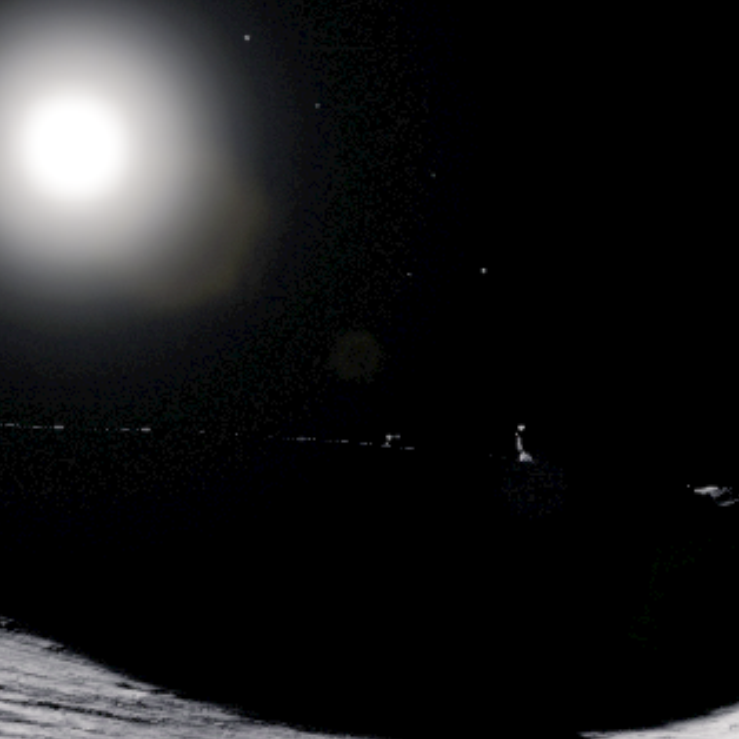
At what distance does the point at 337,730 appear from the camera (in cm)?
2194

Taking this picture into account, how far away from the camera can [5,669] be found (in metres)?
23.4

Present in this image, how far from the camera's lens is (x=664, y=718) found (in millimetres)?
23733

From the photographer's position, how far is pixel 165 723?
19930 mm

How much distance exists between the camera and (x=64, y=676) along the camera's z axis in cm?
2384

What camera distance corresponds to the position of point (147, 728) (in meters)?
19.1

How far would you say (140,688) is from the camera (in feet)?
79.0
